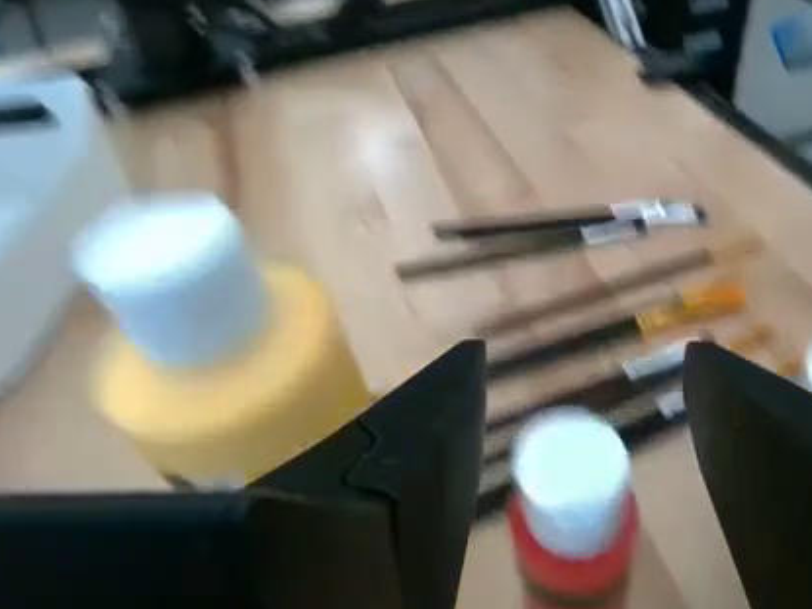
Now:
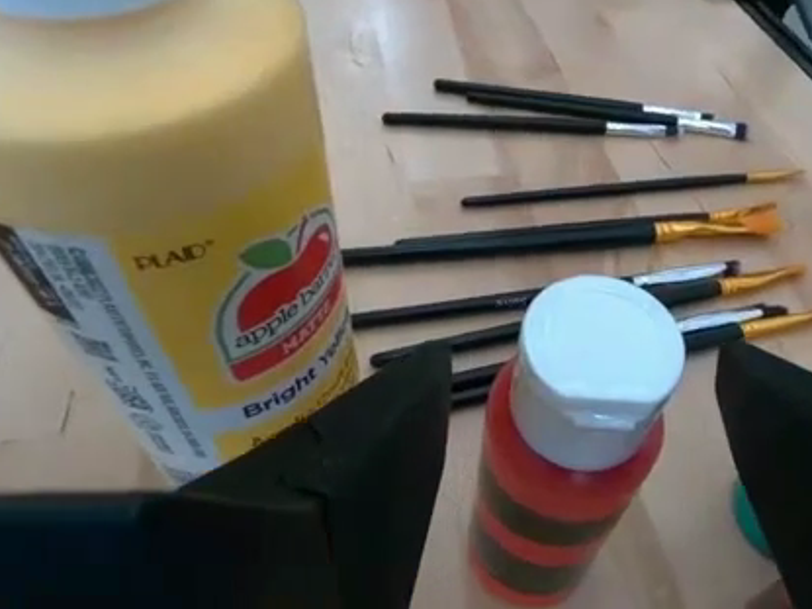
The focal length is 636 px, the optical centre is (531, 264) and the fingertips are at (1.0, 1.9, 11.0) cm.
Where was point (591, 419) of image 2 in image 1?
[574, 519]
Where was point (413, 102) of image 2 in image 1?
[418, 250]
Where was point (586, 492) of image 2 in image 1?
[588, 574]
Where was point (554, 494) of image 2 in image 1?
[569, 579]
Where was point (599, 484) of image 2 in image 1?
[597, 564]
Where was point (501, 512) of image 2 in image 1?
[539, 598]
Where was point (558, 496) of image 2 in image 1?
[571, 580]
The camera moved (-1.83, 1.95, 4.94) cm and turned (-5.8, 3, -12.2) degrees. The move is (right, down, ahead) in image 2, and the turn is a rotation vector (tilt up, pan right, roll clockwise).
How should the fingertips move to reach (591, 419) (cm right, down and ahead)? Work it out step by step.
Match in image 1: (574, 519)
Lens distortion: small
Without the rotation = (574, 519) rotated by (5.8, -3, 12.2) degrees = (494, 447)
Disparity in x = 494 - 591 = -97 px
Pixels from centre = 494 - 531 = -37 px
Depth = (focal length * move right - pixels from centre * move ahead) / disparity = (636 * (-1.83) - (-37) * 4.94) / (-97) = (-1163.88 - (-182.78)) / (-97) = -981.1 / (-97) = 10.1 cm
Right of the camera = (x - centre x) * depth / focal length = (591 - 531) * 10.1 / 636 = 1.0 cm
Down from the camera = (y - centre y) * depth / focal length = (419 - 264) * 10.1 / 636 = 2.5 cm
Offset = (right, down, depth) - fingertips = (1.0, 2.5, 10.1) - (1.0, 1.9, 11.0) = (0.0, 0.6, -0.9) cm
If I closed now, would that point be between the fingertips? yes
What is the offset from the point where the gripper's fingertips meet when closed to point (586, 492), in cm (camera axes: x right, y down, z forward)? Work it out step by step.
Match in image 1: (588, 574)
Lens distortion: small
Without the rotation = (588, 574) rotated by (5.8, -3, 12.2) degrees = (496, 499)
Disparity in x = 496 - 586 = -90 px
Pixels from centre = 496 - 531 = -35 px
Depth = (focal length * move right - pixels from centre * move ahead) / disparity = (636 * (-1.83) - (-35) * 4.94) / (-90) = (-1163.88 - (-172.9)) / (-90) = -990.98 / (-90) = 11.0 cm
Right of the camera = (x - centre x) * depth / focal length = (586 - 531) * 11.0 / 636 = 1.0 cm
Down from the camera = (y - centre y) * depth / focal length = (492 - 264) * 11.0 / 636 = 3.9 cm
Offset = (right, down, depth) - fingertips = (1.0, 3.9, 11.0) - (1.0, 1.9, 11.0) = (0.0, 2.0, 0.0) cm
If I closed now, would that point be between the fingertips? no
